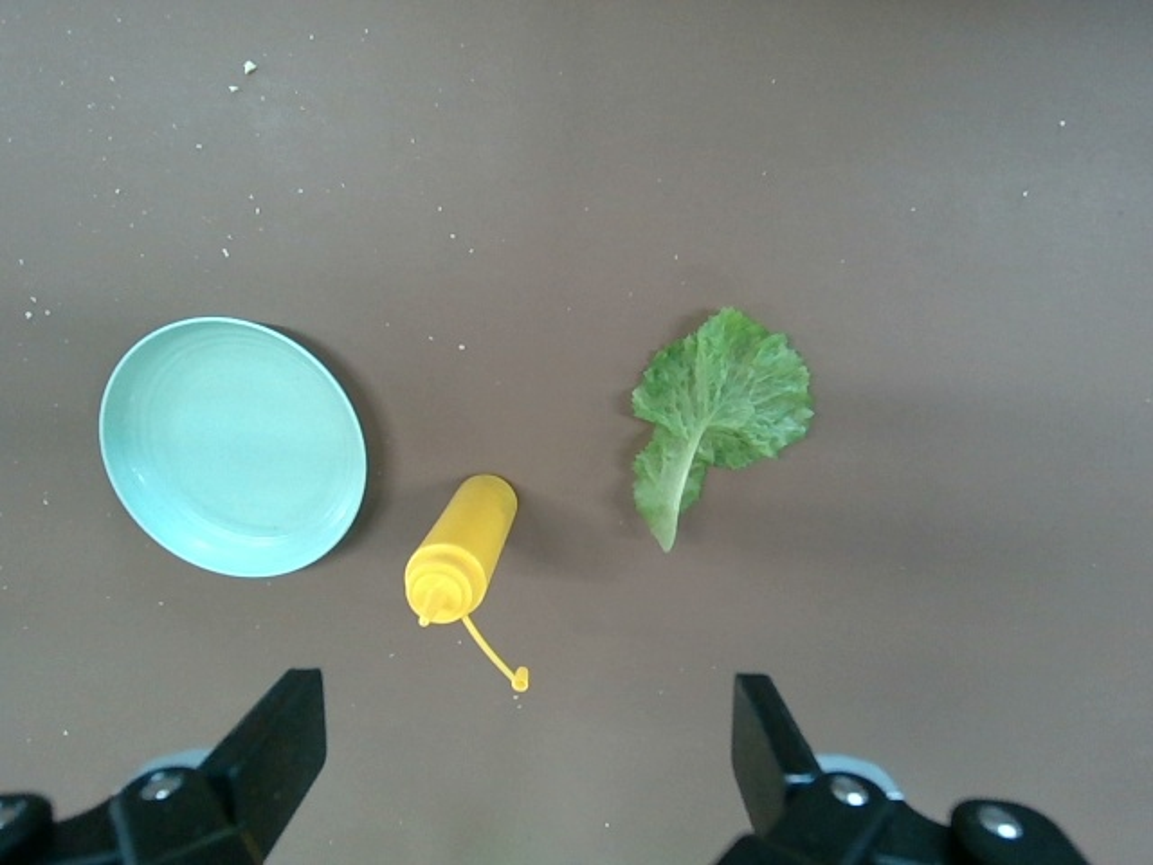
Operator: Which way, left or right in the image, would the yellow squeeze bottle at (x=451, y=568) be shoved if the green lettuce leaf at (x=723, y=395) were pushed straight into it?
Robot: Left
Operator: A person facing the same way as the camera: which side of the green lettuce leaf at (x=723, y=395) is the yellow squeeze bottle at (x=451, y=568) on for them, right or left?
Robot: Left
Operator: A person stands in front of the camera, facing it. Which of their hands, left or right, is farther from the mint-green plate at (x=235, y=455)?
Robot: Left
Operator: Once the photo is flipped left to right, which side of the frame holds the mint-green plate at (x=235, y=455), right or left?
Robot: Right
